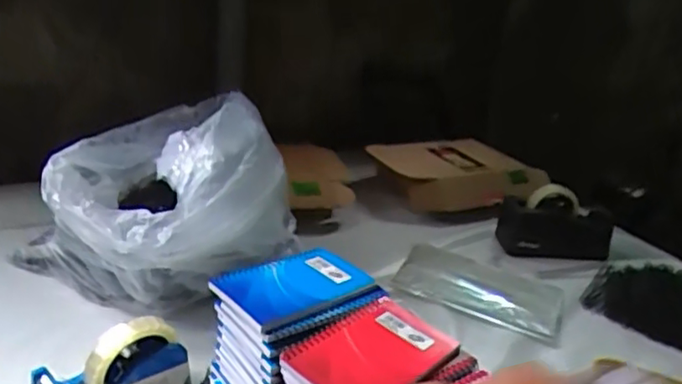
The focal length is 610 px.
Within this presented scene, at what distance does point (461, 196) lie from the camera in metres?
1.228

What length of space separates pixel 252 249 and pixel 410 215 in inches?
17.30

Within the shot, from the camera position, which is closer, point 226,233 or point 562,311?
point 226,233

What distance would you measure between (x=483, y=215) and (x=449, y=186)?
0.103m

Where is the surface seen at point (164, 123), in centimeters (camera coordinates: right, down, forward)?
(-26.1, -10.1, 90.4)

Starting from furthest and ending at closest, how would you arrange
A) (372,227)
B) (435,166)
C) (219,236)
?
(435,166) > (372,227) > (219,236)

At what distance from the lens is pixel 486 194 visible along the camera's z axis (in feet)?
4.111

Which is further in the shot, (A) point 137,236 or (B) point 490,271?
(B) point 490,271

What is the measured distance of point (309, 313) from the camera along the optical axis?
1.690 ft

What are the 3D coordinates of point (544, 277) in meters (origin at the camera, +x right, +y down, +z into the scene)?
(0.361, 0.151, 1.084)

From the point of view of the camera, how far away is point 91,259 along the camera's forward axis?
31.86 inches

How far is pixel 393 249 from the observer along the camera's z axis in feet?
3.759

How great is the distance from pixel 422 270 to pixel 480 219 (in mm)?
245

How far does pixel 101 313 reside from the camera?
0.838 metres

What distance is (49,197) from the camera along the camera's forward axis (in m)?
0.688

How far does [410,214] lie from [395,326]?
677mm

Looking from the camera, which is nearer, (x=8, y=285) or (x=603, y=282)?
(x=8, y=285)

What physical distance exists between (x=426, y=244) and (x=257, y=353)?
26.49 inches

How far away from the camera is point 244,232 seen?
0.800 metres

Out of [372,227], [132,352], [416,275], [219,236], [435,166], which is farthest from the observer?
[435,166]

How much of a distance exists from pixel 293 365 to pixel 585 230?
2.866 ft

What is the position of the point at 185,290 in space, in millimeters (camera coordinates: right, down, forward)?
(-214, 136, 842)

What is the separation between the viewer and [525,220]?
3.662 feet
